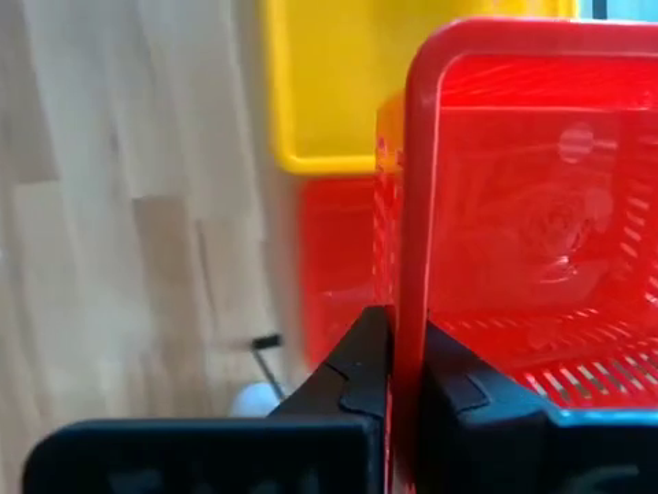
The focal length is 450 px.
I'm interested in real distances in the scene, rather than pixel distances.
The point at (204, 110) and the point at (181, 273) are 13 cm apart.
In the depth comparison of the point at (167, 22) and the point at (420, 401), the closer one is the point at (420, 401).
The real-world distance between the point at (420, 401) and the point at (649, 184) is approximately 15 cm.
